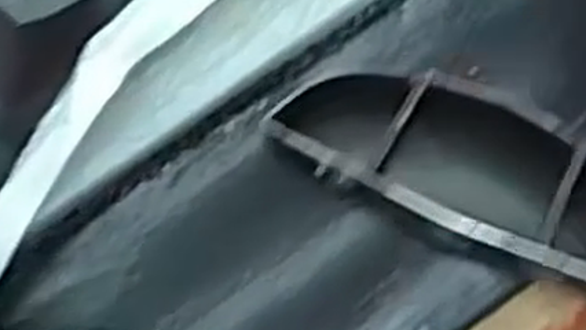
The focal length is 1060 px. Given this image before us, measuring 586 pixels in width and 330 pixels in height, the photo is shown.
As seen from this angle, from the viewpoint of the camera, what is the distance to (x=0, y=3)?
0.47m

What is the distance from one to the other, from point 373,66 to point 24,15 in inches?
6.26

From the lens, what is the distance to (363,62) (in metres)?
0.49

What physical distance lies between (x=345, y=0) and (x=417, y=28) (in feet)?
0.13

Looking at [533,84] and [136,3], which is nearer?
[136,3]

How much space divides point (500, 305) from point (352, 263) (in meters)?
0.07

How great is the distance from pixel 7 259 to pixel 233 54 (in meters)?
0.13

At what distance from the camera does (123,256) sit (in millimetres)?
491

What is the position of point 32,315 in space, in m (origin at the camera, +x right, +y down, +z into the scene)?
(-0.118, 0.068, 0.481)

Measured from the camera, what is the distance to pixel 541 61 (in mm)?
496

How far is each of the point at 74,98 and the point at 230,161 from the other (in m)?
0.08

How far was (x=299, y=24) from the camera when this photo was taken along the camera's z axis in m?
0.48

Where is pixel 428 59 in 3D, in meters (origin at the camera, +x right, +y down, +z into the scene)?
(0.064, -0.049, 0.496)

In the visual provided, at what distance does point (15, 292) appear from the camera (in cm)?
47.7

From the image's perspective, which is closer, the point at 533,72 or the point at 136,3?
the point at 136,3

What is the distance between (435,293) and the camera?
469mm

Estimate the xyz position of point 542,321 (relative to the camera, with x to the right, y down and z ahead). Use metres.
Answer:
(0.112, 0.070, 0.475)

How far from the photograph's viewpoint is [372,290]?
47.8cm

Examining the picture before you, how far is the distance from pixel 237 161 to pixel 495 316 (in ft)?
0.45

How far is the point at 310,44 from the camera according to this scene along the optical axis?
48.5 centimetres
